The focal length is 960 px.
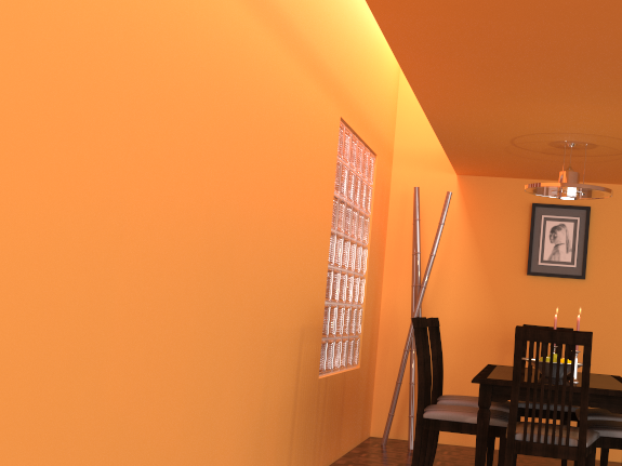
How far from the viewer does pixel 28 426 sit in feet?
6.37

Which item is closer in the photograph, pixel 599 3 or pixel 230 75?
pixel 599 3

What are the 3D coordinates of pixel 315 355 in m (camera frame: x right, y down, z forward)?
(0.02, 0.56, 4.39)

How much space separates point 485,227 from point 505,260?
0.80 ft

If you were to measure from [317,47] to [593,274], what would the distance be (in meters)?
2.70

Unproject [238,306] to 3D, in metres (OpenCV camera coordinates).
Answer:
(-0.24, 0.25, 3.22)

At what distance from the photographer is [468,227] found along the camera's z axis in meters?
6.06

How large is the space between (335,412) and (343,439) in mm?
325

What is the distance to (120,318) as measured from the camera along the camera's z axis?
2.33m

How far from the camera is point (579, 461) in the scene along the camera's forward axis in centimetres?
340

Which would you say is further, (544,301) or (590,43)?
(544,301)

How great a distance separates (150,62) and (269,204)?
3.83ft

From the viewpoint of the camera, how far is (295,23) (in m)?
3.70

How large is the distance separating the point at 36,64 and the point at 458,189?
444cm

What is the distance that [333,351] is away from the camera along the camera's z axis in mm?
4840

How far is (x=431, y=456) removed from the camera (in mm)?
4821

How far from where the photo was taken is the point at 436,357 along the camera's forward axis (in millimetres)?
4597

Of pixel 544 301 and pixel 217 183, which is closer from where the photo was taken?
pixel 217 183

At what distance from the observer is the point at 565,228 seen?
5899 mm

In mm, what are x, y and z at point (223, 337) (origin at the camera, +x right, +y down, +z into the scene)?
(-279, 337, 3090)

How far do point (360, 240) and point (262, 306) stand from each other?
1924 millimetres

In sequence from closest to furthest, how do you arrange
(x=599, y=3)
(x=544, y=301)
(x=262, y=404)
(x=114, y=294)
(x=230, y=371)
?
(x=114, y=294)
(x=599, y=3)
(x=230, y=371)
(x=262, y=404)
(x=544, y=301)

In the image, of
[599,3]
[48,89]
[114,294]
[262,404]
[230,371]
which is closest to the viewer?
[48,89]
